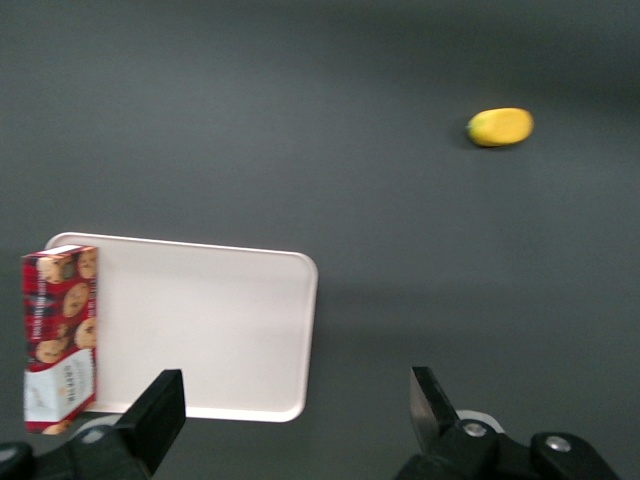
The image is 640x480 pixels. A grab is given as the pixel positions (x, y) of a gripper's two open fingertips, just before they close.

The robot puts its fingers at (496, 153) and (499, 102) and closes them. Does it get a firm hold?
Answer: Yes

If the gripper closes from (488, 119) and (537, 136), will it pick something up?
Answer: No

